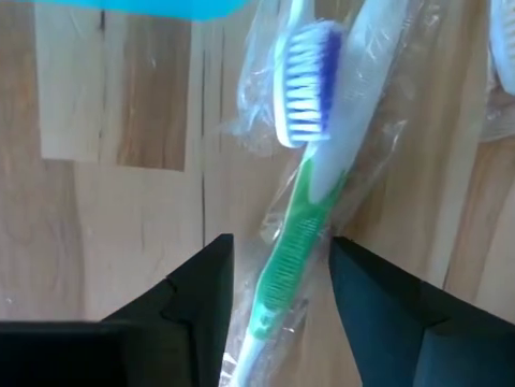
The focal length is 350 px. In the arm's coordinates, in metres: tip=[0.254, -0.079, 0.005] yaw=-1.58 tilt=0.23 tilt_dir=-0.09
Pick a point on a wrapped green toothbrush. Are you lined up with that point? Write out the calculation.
Wrapped green toothbrush: pixel (296, 232)
Spot straight below the gripper: (282, 256)
Error right in the picture ≈ 0.004 m
Error up in the picture ≈ 0.008 m
Picture right, in the arm's axes = (cos(yaw), sin(yaw)) = (cos(-1.58), sin(-1.58)) = (-0.009, -1.000)
Picture up, in the arm's axes = (-sin(yaw), cos(yaw)) = (1.000, -0.009)
Move = error right × picture right + error up × picture up = 0.004 × (-0.009, -1.000) + 0.008 × (1.000, -0.009) = (0.008, -0.004) m
Target = tip + move = (0.254, -0.079) + (0.008, -0.004) = (0.262, -0.083) m
Distance to move = √(0.008² + (-0.004)²) = 0.009 m
Lined up (within 0.02 m)? 0.009 < 0.02, so yes
